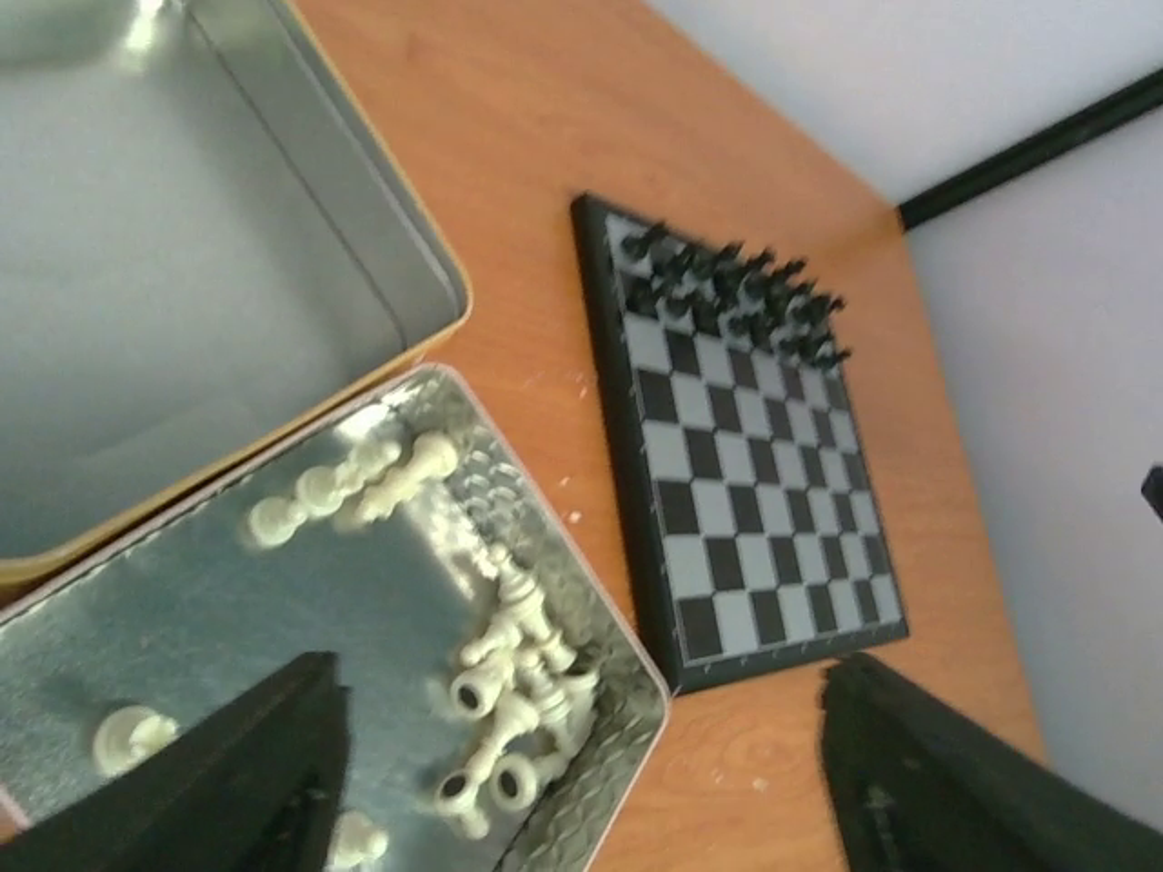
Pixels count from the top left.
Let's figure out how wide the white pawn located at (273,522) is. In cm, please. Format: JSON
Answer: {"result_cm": 1.8}
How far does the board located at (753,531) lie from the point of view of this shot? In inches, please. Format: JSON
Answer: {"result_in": 16.7}
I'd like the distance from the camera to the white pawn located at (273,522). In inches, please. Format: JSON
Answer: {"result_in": 9.3}
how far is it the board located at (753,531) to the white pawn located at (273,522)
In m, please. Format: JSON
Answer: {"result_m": 0.281}
